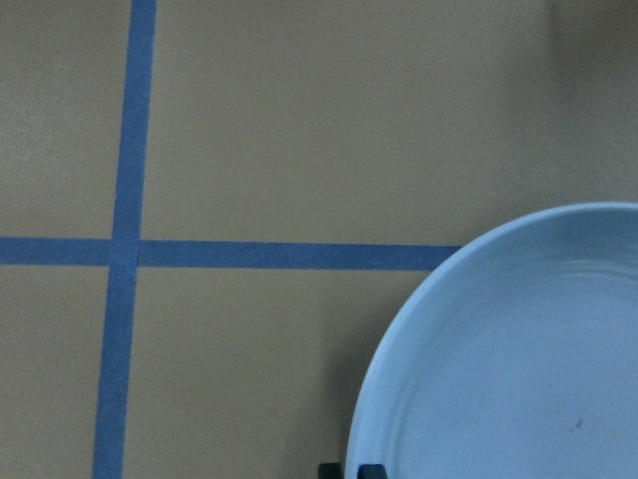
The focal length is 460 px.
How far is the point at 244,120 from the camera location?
21.2 cm

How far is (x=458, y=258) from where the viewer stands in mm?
182

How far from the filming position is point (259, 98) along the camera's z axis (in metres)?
0.214

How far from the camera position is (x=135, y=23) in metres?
0.213

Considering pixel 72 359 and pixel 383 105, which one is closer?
pixel 72 359

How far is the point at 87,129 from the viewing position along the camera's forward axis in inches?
8.12

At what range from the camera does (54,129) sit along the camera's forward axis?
204 millimetres

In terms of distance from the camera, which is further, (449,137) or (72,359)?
(449,137)

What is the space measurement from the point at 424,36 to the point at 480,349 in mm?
150

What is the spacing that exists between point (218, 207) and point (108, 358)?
7.9 cm

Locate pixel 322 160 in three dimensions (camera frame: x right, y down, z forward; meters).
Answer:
(0.001, -0.038, 0.214)

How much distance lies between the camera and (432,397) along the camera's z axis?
0.192 metres

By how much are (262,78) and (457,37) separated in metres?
0.097

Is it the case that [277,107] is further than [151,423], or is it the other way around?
[277,107]

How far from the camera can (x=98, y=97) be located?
208mm

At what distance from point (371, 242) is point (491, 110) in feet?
0.290

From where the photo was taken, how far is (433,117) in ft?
0.726

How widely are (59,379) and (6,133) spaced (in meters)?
0.108

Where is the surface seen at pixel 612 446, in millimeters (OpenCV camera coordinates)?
(125, 87, 196)

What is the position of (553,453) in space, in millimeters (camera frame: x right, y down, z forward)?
(98, 89, 194)

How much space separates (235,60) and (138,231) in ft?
0.295
